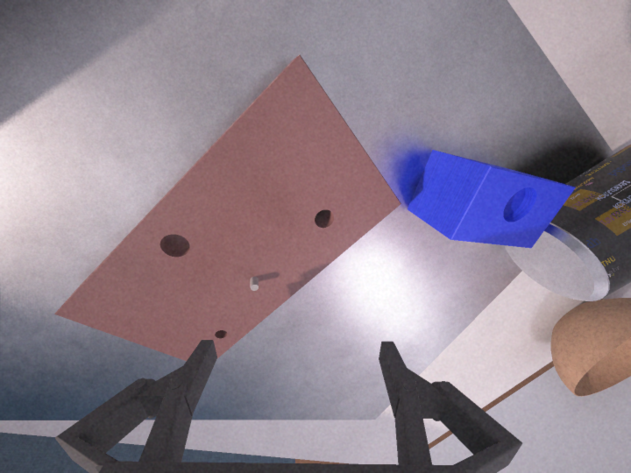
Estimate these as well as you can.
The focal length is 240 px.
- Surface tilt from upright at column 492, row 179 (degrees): 90°
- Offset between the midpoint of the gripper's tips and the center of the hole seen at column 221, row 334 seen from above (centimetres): 5.2 centimeters
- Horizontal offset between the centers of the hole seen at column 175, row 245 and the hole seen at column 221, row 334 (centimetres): 7.3 centimeters
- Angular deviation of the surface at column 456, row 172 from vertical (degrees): 0°
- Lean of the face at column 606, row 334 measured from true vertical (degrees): 13°
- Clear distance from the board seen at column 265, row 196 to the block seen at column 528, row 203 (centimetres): 2.2 centimeters
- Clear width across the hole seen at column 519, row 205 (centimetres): 2.1 centimeters
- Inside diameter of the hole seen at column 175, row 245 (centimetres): 1.4 centimeters
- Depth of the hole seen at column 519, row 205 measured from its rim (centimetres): 0.7 centimeters
